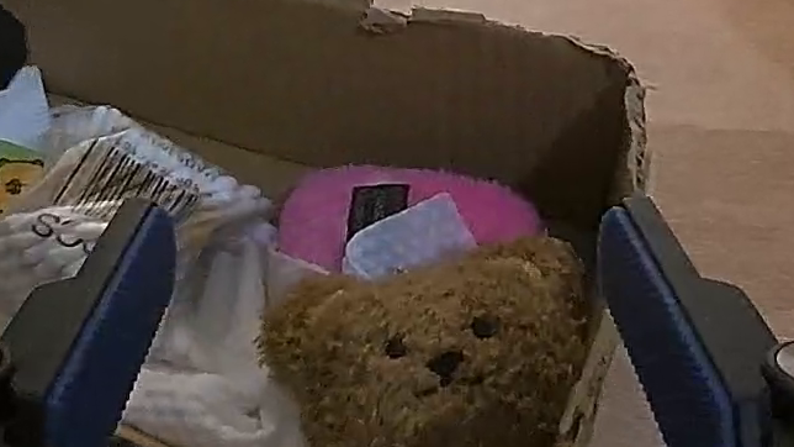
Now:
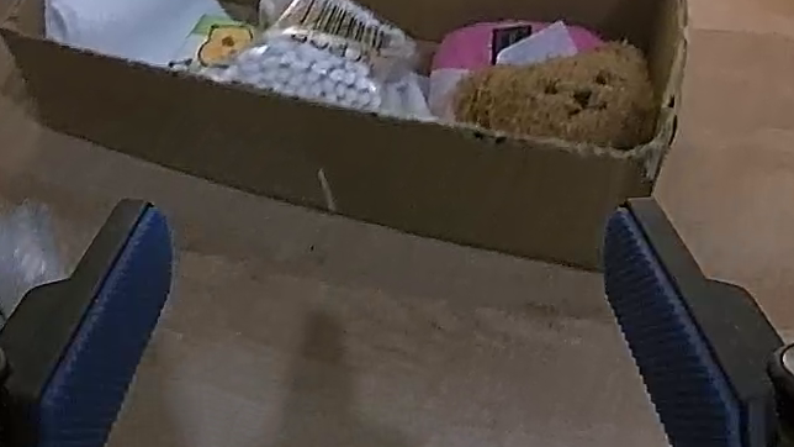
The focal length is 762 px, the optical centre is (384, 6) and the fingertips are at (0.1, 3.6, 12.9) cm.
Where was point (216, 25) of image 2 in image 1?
[5, 159]
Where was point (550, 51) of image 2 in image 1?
[429, 241]
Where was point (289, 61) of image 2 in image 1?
[27, 263]
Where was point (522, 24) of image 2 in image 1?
[399, 179]
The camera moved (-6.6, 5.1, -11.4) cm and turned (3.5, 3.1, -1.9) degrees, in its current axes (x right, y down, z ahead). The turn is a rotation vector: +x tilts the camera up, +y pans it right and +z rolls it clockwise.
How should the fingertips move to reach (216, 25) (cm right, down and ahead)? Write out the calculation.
Same point in image 1: (5, 159)
Lens distortion: too large to triangulate
Depth ~ 33.2 cm
Right of the camera ~ -7.5 cm
Down from the camera ~ 0.8 cm
Offset = (right, down, depth) - fingertips = (-7.5, 0.8, 33.2) - (0.1, 3.6, 12.9) = (-7.6, -2.8, 20.3) cm
Is that point where the fingertips would close? no
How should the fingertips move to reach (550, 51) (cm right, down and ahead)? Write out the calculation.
Same point in image 1: (429, 241)
Lens distortion: small
Without the rotation = (429, 241) rotated by (-3.5, -3.1, 1.9) degrees = (379, 293)
Parallax in y = 293 - 51 = 242 px
Pixels from centre = 293 - 6 = 287 px
Depth = (focal length * move down - pixels from centre * move ahead) / parallax = (762 * 5.1 - 287 * (-11.4)) / 242 = (3886.2 - (-3271.8)) / 242 = 7158 / 242 = 29.6 cm
Right of the camera = (x - centre x) * depth / focal length = (550 - 384) * 29.6 / 762 = 6.4 cm
Down from the camera = (y - centre y) * depth / focal length = (51 - 6) * 29.6 / 762 = 1.7 cm
Offset = (right, down, depth) - fingertips = (6.4, 1.7, 29.6) - (0.1, 3.6, 12.9) = (6.3, -1.9, 16.7) cm
Is that point where the fingertips would close? no
